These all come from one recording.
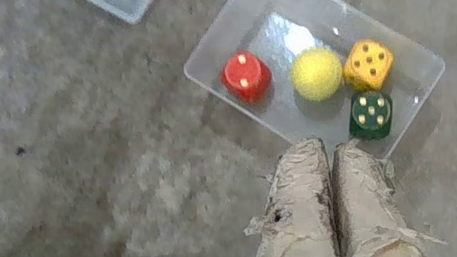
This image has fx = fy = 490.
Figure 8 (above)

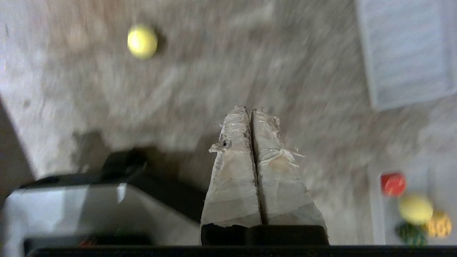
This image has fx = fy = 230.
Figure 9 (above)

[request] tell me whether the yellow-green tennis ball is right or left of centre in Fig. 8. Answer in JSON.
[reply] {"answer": "right"}
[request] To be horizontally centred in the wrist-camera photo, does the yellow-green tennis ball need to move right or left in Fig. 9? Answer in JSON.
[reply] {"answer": "right"}
